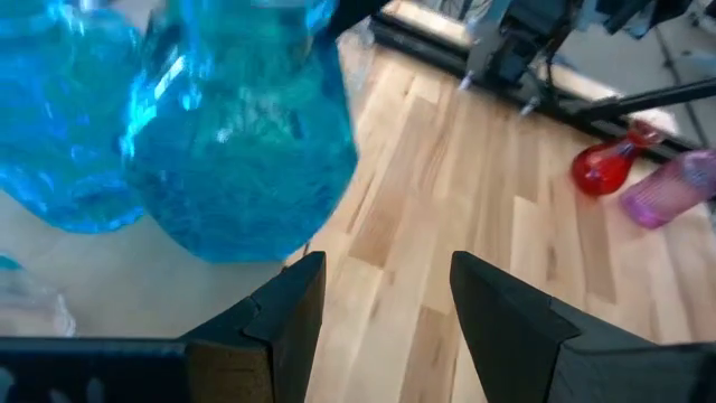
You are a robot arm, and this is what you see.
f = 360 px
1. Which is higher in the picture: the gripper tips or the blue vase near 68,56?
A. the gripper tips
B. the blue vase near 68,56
B
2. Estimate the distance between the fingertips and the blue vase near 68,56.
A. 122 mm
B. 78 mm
A
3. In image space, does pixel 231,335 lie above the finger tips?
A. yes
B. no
B
